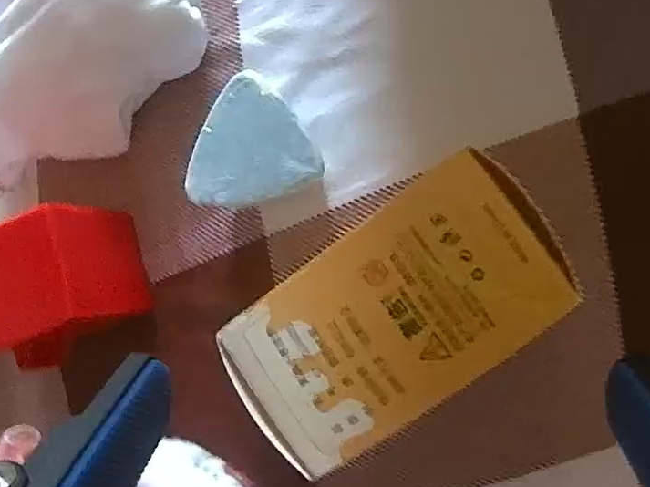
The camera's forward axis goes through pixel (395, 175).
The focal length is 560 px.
Input: From the gripper camera's point of view, where exactly is the blue wedge? Please answer with x, y, z in mm using the axes x right, y down, z forward.
Output: -39, -16, 162
